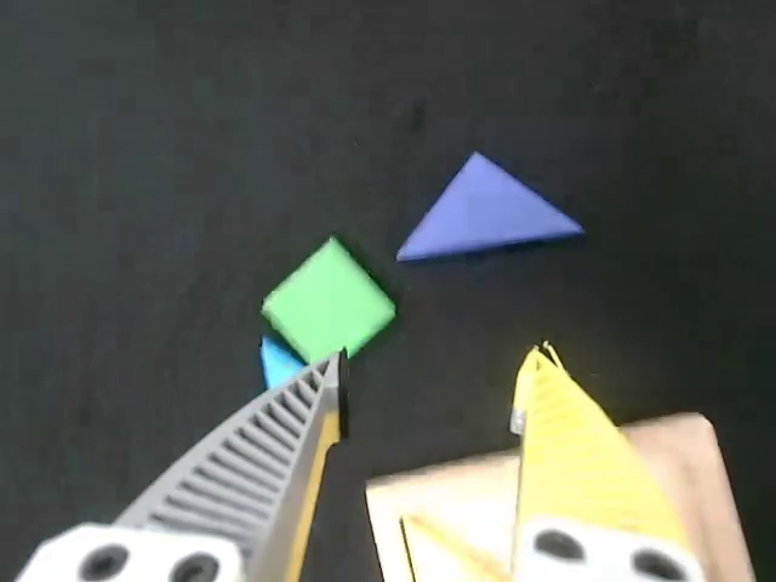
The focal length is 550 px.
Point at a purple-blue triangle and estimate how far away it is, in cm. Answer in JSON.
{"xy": [485, 212], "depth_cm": 20.0}
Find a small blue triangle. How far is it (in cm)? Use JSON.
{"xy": [281, 359], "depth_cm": 20.1}
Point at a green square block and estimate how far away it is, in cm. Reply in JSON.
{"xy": [329, 304], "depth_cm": 19.8}
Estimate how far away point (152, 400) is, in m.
0.203
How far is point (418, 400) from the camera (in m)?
0.196
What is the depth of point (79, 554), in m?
0.069
